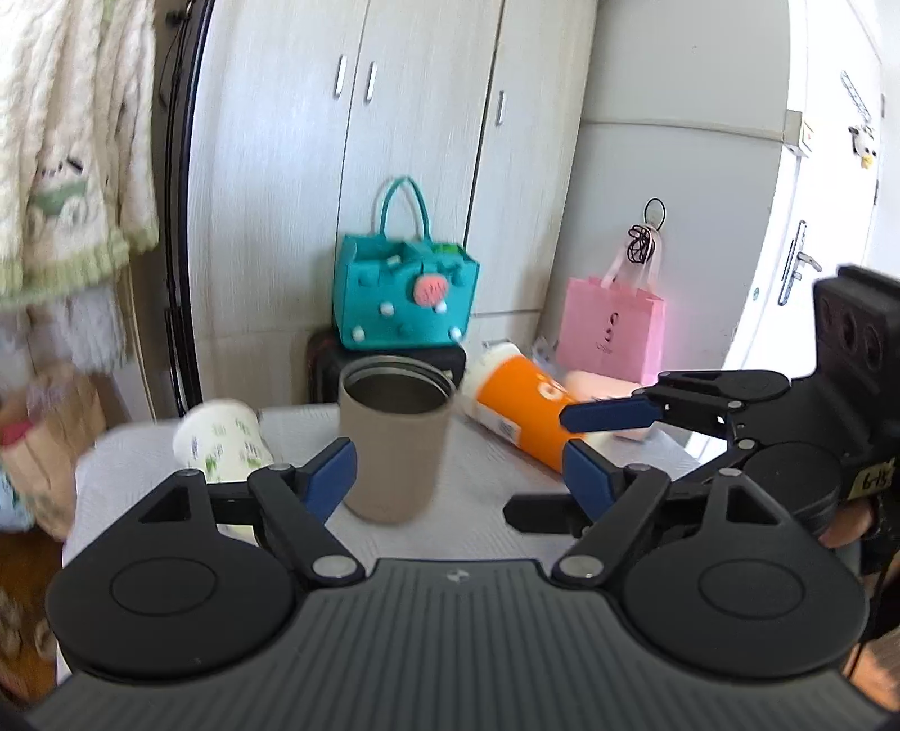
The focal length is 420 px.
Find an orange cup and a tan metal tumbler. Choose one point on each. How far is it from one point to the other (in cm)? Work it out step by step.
Orange cup: at (507, 394), depth: about 37.9 cm
Tan metal tumbler: at (382, 430), depth: about 24.6 cm
Difference across the image: about 9.1 cm
Depth difference = 37.9 - 24.6 = 13.3 cm
Distance = sqrt(difference across the image^2 + depth difference^2) = sqrt(9.1^2 + 13.3^2) = 16.1 cm
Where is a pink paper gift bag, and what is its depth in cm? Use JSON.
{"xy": [613, 323], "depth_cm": 102.9}
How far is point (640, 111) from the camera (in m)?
0.947
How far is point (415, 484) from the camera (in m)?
0.278
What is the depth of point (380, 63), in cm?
78.0
